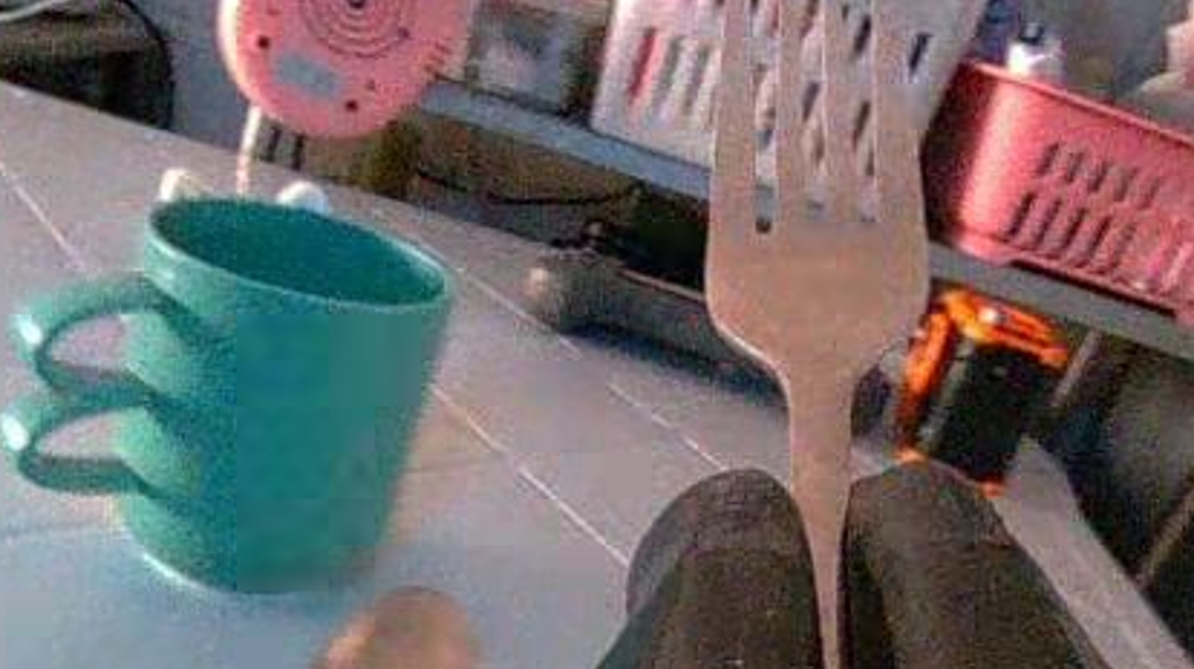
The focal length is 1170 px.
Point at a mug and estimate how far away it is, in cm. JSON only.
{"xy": [284, 324], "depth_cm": 27.6}
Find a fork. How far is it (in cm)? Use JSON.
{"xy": [817, 292], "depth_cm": 12.1}
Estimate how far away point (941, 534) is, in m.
0.08
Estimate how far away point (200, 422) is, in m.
0.28
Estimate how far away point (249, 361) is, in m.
0.28
